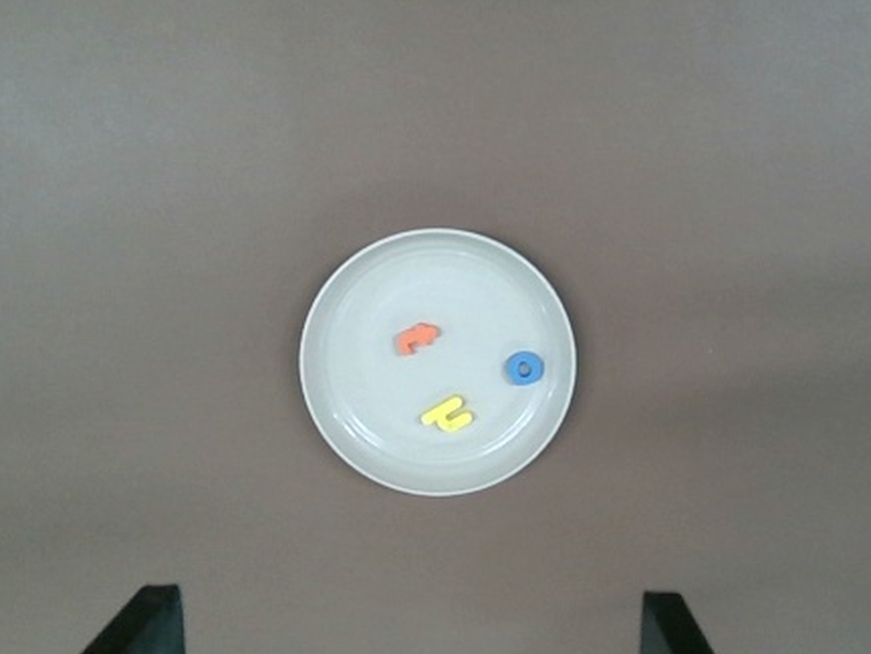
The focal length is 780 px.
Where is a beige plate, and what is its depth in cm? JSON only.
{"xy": [367, 412], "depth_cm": 58.8}
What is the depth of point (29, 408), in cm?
59.0
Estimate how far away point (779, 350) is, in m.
0.587
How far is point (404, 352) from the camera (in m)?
0.580
